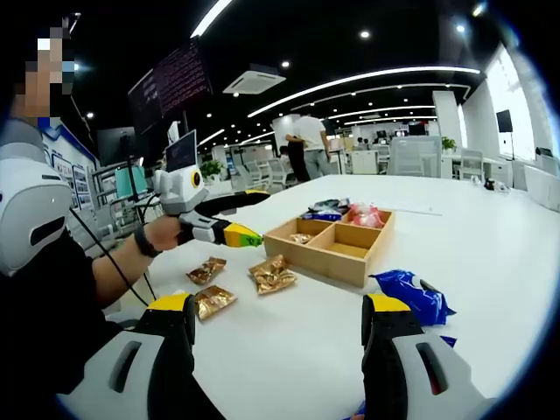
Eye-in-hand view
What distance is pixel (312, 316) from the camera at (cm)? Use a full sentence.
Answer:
Along the camera's viewing axis, pixel (312, 316) is 20.1 centimetres out.
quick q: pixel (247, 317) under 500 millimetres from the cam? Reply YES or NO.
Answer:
YES
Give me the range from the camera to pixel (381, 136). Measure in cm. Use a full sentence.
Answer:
The distance from the camera to pixel (381, 136) is 496.0 centimetres.
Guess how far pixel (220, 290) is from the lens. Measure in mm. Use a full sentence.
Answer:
From where the picture was taken, pixel (220, 290) is about 258 millimetres away.
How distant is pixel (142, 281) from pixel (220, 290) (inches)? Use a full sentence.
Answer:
A string stretched from pixel (220, 290) to pixel (142, 281) would measure 9.1 inches.
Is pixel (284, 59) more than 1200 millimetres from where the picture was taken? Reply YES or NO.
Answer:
YES
